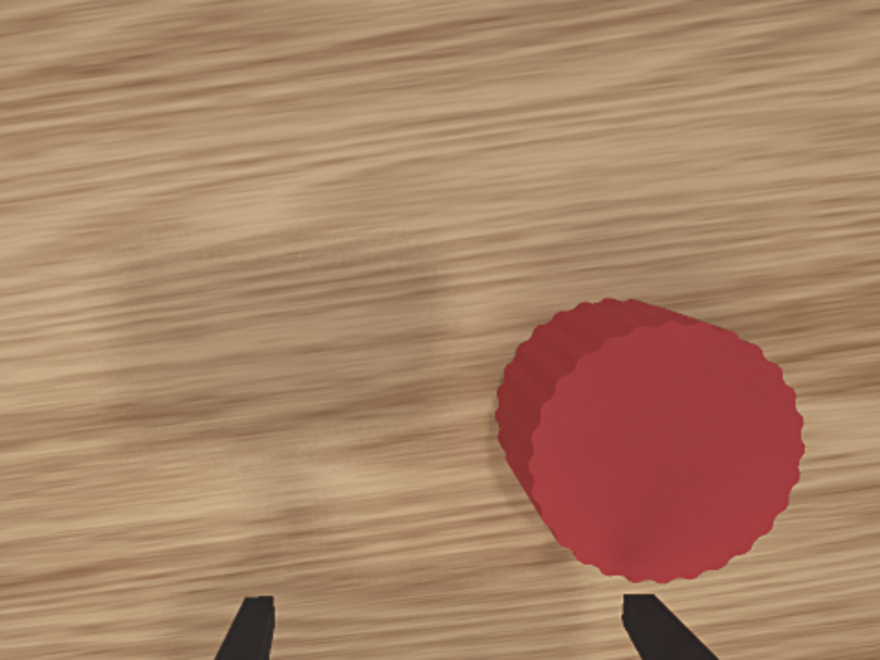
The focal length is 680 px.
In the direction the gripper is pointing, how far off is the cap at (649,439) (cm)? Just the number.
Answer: 0.8
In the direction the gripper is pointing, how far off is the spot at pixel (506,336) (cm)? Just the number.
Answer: 3.8
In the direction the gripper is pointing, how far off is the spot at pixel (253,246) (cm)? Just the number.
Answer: 3.8
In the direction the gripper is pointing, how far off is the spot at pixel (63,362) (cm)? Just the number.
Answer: 3.6
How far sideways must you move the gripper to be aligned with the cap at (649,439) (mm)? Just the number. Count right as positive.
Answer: 37
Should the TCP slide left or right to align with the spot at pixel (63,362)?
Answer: left
